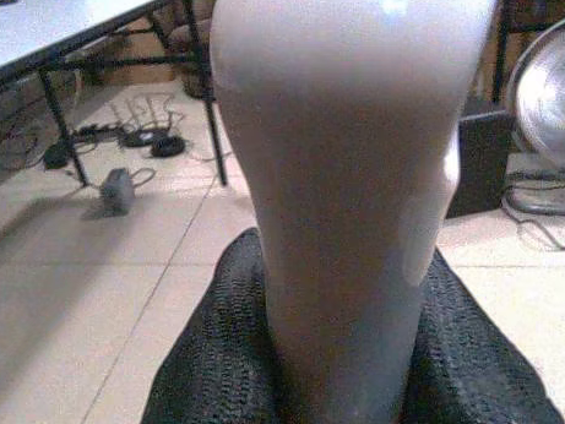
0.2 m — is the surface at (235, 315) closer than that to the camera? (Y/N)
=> Y
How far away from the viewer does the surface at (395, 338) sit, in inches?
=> Approximately 2.3 in.
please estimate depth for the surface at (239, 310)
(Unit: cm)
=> It's roughly 6.5 cm from the lens.
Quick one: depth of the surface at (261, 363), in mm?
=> Maybe 61 mm.
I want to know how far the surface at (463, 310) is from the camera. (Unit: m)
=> Approximately 0.066 m.
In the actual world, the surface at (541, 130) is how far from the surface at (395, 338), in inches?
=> The distance is about 54.3 in.
